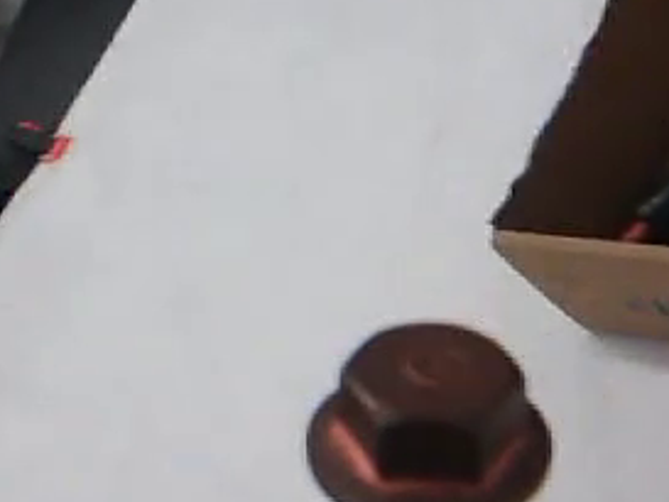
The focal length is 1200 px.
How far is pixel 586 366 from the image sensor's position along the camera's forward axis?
1.136ft

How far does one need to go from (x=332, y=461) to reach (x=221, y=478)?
344 mm

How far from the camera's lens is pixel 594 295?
1.047ft

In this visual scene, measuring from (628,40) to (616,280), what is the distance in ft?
0.292

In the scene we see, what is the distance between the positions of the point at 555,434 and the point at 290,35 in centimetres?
30.0

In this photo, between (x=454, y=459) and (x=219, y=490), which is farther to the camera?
(x=219, y=490)

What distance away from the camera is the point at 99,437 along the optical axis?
0.499 metres

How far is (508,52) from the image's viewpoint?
45.9 centimetres

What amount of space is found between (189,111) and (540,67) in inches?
8.77

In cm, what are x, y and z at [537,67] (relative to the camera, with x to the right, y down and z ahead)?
(7.5, -6.7, 44.1)

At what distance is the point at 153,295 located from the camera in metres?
0.534

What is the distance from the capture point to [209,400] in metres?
0.463

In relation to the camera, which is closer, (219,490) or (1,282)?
(219,490)

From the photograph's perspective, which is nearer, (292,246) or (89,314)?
(292,246)

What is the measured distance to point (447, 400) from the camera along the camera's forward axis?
91 mm

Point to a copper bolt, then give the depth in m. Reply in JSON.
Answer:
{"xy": [427, 432], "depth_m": 0.090}

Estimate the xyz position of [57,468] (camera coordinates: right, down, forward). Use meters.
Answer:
(-0.115, 0.091, 0.506)

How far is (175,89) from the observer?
633mm
